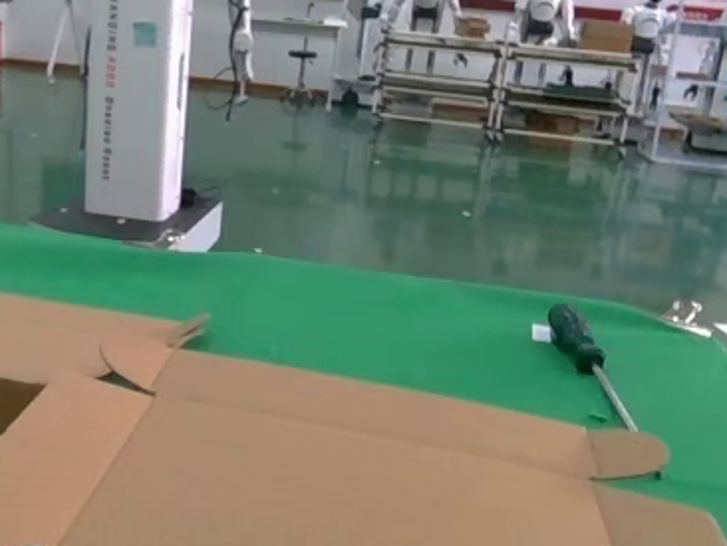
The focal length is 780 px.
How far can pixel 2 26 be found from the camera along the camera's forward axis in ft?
21.848

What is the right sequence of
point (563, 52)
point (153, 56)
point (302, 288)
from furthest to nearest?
point (563, 52), point (153, 56), point (302, 288)

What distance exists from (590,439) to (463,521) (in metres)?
0.121

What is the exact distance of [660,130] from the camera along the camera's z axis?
6.006 meters

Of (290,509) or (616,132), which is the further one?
(616,132)

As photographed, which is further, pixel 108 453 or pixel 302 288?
pixel 302 288

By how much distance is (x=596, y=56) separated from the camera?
19.479 feet

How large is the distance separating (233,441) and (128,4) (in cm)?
229.5

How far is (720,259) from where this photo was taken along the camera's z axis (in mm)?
3858

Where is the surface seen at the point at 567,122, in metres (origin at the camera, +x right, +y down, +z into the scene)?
(1.557, -1.175, 6.227)

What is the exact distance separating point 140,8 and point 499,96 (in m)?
4.166

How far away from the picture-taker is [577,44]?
239.49 inches

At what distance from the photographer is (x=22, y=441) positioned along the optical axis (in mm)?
340

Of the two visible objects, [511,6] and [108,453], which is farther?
[511,6]

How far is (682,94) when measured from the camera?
6.068 meters

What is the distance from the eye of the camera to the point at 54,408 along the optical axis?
1.216 ft

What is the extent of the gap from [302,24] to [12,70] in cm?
267.5

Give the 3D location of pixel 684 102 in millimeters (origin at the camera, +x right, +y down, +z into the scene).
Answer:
(2365, -1278, 6064)

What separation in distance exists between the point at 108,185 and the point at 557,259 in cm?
200.4

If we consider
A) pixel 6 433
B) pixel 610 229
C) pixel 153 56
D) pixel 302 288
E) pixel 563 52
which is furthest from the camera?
pixel 563 52

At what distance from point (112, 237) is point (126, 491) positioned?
7.175ft

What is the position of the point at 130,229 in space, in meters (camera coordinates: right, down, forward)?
(-0.768, -0.143, 2.487)

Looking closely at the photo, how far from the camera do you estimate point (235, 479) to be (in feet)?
1.203
